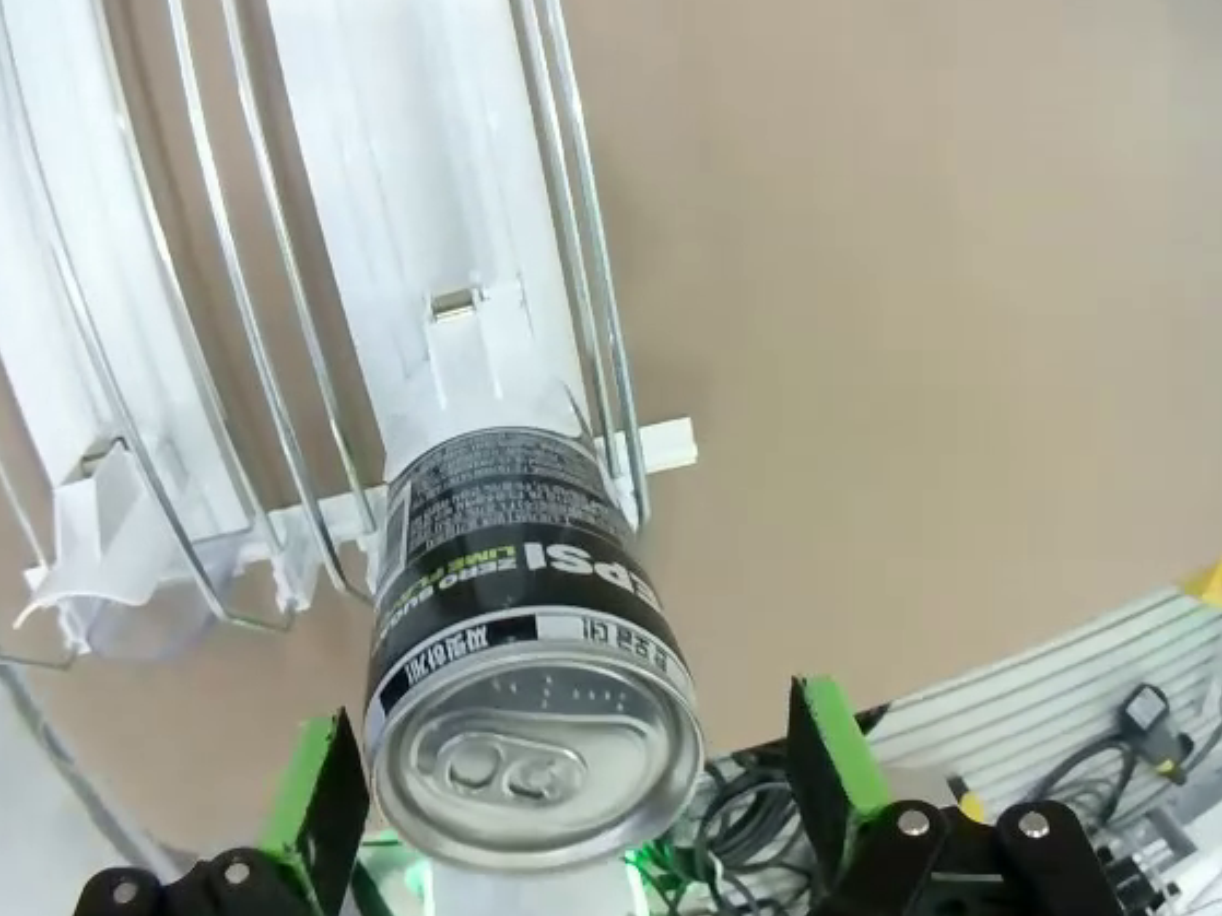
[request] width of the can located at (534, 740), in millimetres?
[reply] Roughly 49 millimetres.
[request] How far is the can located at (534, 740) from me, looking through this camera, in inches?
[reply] Roughly 4.7 inches.
